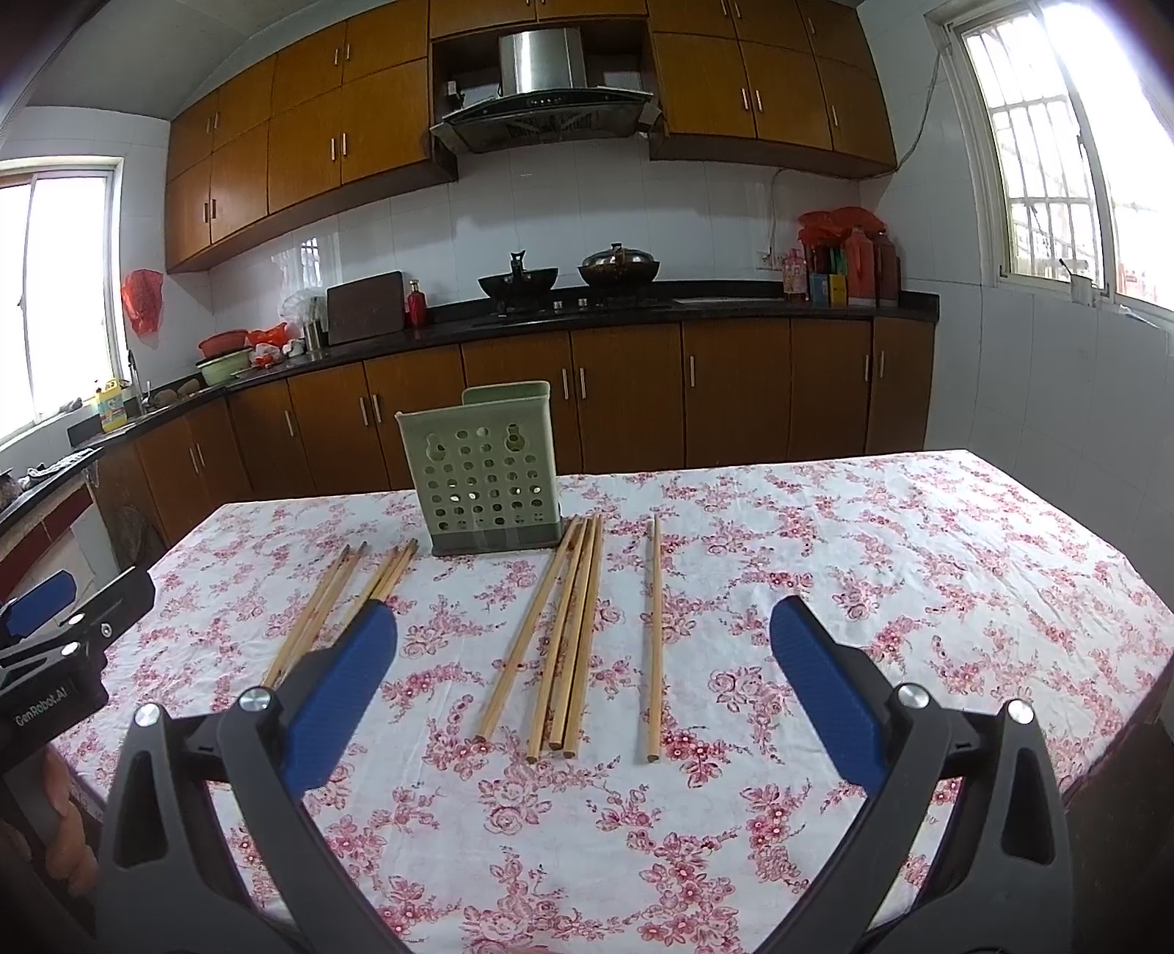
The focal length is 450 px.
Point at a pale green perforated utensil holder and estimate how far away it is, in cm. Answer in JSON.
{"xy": [478, 459], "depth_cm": 37.8}
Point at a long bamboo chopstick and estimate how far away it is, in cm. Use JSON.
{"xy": [540, 597], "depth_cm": 34.2}
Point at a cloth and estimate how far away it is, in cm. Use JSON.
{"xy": [960, 604], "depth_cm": 26.1}
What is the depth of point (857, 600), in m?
0.294
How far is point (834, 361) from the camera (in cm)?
148.6
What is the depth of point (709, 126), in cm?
131.0
